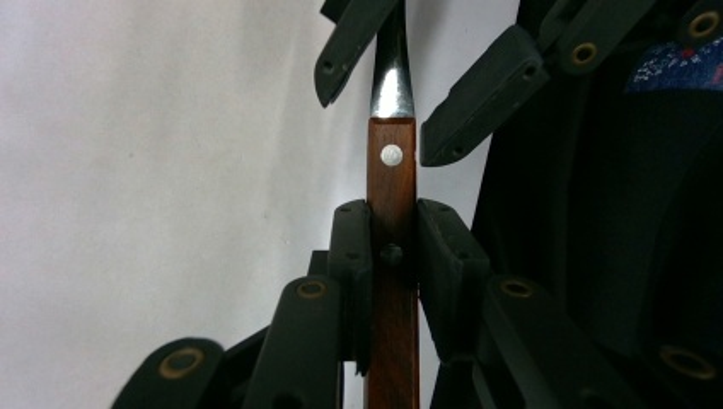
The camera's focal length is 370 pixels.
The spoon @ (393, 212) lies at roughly 89mm from the camera.
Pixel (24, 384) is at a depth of 142mm.
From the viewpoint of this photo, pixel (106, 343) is 145mm away.
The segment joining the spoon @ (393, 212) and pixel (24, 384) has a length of 161mm.
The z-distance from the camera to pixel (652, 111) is 199mm.
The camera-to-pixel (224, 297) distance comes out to 151mm.
